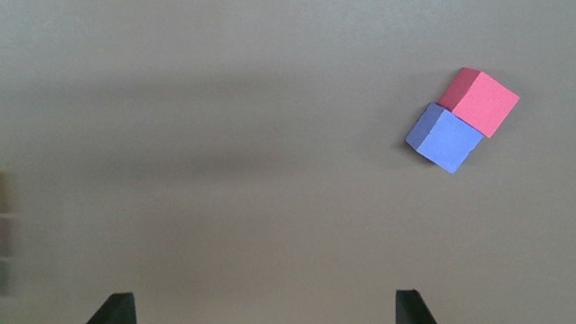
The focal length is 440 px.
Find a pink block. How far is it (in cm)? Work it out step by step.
Position in the image: (477, 98)
Edge pixels: (452, 82), (505, 117)
Size in the image = sqrt((505 - 452)^2 + (117 - 82)^2) = 64 px
Physical size ≈ 7.6 cm
Distance = focal length * physical size / size in the image = 440 * 7.6 / 64 = 52.2 cm
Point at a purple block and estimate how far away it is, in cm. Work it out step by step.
Position in the image: (441, 136)
Edge pixels: (417, 121), (467, 155)
Size in the image = sqrt((467 - 417)^2 + (155 - 121)^2) = 60 px
Physical size ≈ 7.5 cm
Distance = focal length * physical size / size in the image = 440 * 7.5 / 60 = 55.0 cm
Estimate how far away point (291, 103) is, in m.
0.588
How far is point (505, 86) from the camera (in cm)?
57.5
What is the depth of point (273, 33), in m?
0.567
